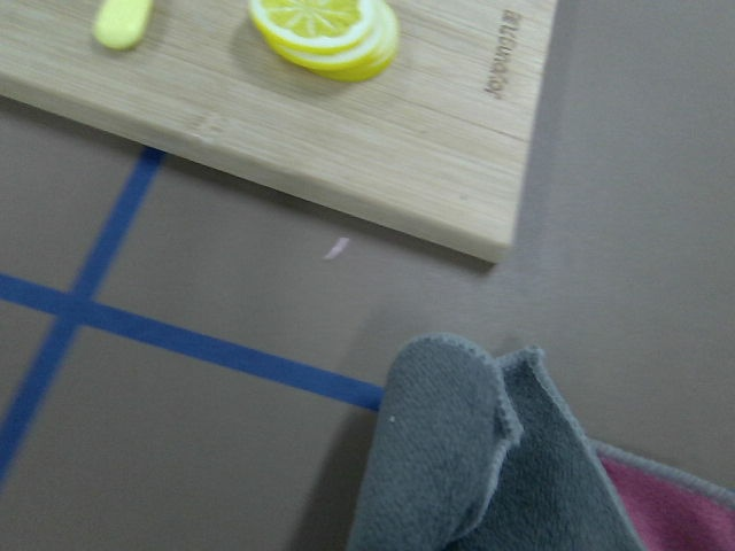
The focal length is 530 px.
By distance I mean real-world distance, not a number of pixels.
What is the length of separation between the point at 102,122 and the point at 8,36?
0.061 m

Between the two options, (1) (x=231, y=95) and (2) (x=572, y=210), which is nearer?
(1) (x=231, y=95)

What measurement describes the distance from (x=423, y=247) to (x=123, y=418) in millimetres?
142

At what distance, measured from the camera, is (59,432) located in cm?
19.1

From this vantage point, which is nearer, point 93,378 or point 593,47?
point 93,378

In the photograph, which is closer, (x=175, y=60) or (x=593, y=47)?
(x=175, y=60)

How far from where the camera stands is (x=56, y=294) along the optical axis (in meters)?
0.212

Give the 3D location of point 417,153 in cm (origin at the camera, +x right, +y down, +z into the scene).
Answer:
(2.3, -5.7, 25.0)

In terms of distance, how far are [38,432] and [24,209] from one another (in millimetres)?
95

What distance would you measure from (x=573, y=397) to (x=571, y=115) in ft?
0.524

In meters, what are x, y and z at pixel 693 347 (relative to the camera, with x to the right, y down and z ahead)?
(0.150, 0.034, 0.245)

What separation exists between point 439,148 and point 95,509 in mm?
203

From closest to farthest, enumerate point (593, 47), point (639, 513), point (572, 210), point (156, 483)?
point (156, 483) < point (639, 513) < point (572, 210) < point (593, 47)

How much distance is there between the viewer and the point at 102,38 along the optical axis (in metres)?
0.244

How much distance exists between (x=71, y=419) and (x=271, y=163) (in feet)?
0.422

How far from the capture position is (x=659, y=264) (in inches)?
10.33

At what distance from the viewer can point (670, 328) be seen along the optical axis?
9.75 inches

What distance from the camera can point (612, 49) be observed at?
326 mm

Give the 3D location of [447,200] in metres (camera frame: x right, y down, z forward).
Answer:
(0.036, -0.033, 0.242)

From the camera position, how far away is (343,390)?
213mm

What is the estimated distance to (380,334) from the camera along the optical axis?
22.5 centimetres

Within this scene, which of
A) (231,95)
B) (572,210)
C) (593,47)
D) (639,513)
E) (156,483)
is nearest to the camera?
(156,483)

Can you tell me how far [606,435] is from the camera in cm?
22.1
